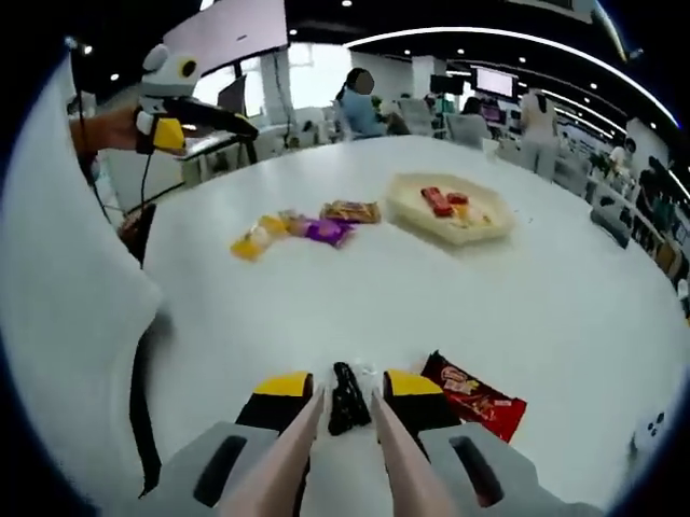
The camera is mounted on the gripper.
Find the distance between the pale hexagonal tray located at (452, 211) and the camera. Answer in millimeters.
Roughly 310 millimeters

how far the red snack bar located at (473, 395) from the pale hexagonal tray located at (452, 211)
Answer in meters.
Roughly 0.265 meters

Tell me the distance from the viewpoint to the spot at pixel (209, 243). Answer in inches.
Roughly 11.4 inches

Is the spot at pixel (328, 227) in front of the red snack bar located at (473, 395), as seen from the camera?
No

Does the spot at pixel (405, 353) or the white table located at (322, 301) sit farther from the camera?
The white table located at (322, 301)

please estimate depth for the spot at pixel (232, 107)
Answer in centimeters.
Roughly 65.4 centimeters

